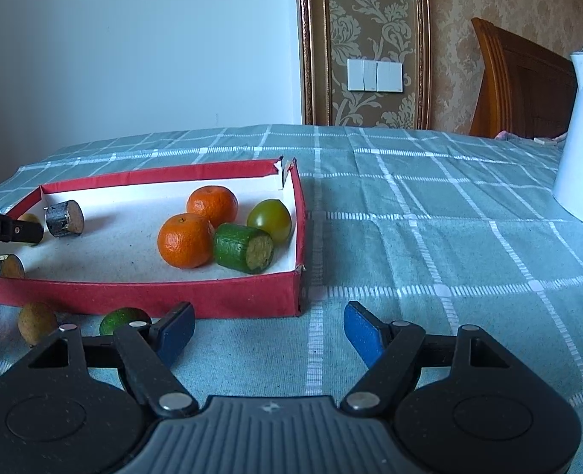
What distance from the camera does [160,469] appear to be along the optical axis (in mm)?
37

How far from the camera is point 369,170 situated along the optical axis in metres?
0.39

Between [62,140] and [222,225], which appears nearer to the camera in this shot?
[222,225]

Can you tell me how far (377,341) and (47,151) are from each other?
1.04m

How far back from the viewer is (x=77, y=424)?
41 millimetres

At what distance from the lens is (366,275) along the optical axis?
0.708 ft

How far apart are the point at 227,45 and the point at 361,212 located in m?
0.69

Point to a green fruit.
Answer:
[124, 319]

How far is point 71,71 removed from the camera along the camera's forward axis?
2.128ft

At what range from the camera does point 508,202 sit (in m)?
0.32

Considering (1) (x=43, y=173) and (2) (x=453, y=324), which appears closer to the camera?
(2) (x=453, y=324)

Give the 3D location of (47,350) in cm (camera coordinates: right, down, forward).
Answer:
(-6.6, 3.2, 6.4)

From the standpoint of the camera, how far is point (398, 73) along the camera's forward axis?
77.5 cm

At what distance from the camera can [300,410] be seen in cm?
5.5

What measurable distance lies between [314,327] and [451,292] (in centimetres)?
9.9

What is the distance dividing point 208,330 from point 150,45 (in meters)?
0.82

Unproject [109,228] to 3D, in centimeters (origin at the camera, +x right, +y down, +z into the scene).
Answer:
(-17.4, -0.8, 27.2)

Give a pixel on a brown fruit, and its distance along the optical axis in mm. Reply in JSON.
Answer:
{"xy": [37, 321], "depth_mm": 147}

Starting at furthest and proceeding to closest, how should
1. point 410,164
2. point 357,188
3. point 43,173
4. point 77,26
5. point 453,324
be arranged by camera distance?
point 77,26
point 43,173
point 410,164
point 357,188
point 453,324
